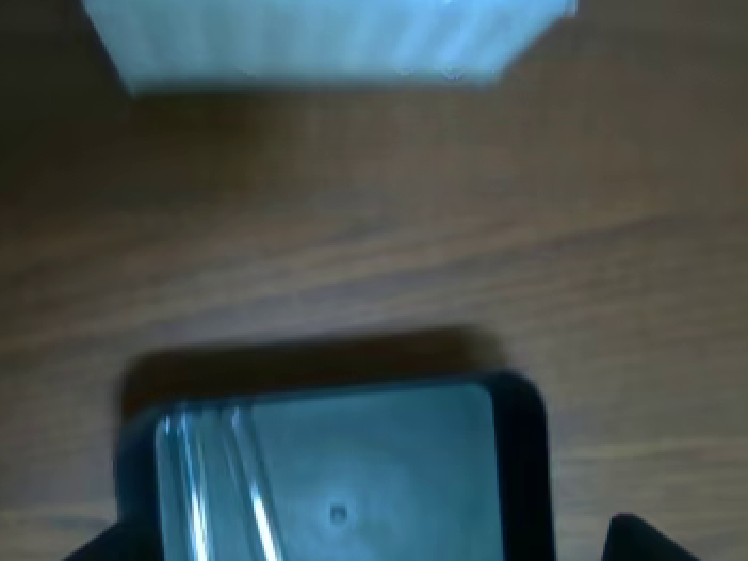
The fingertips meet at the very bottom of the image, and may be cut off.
- State the distance between the gripper fingertips and the white perforated plastic rack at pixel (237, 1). [centimetres] Just the number.
= 22.3
